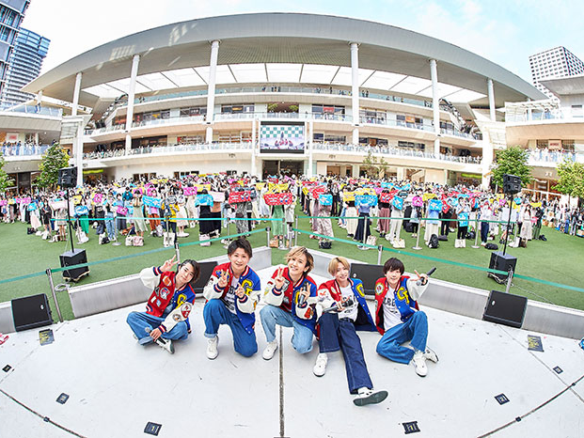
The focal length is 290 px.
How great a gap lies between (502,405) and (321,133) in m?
32.0

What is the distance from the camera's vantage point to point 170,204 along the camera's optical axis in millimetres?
9318

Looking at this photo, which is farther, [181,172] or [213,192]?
[181,172]

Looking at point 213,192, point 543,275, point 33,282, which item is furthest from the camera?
point 213,192

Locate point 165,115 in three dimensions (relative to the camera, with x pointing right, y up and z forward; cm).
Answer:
(-1540, 1258, 3512)

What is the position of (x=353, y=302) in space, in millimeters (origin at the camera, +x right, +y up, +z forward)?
(713, -976, 3461)

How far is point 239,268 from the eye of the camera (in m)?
3.19

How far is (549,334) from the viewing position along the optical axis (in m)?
4.07

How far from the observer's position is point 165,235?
9.64 m

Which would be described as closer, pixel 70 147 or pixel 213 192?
pixel 213 192

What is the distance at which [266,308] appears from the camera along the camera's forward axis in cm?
329

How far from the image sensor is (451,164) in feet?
107

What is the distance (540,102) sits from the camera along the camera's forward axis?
29597 millimetres

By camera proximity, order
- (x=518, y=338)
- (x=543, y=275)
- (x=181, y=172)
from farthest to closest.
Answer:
1. (x=181, y=172)
2. (x=543, y=275)
3. (x=518, y=338)

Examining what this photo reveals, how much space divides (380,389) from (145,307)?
144 inches

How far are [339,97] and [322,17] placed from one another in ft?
25.7

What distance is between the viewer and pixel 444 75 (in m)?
34.4

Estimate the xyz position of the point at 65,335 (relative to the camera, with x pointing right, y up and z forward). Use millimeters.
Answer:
(-2992, -1531, 3793)

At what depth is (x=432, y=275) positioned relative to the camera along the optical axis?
21.6ft

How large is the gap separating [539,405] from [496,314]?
167 cm

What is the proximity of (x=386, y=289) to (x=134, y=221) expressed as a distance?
9.33m

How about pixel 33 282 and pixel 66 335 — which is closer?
pixel 66 335

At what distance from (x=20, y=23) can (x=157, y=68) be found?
31.0 meters
